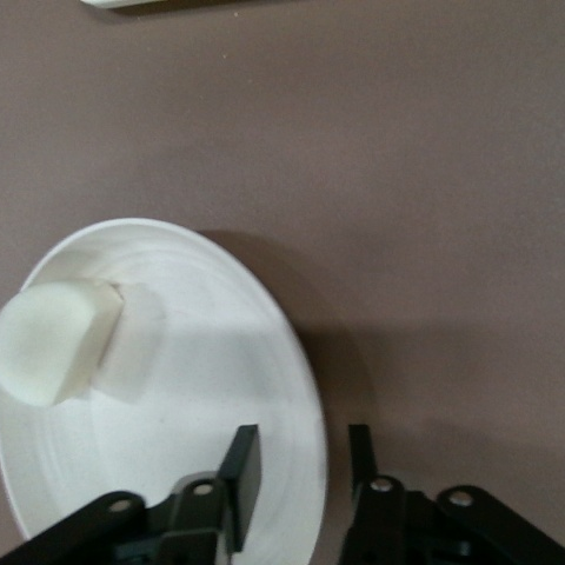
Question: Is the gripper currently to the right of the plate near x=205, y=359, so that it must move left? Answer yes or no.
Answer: yes

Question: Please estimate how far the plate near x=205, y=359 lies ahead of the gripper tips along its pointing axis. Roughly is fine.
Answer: approx. 3 cm

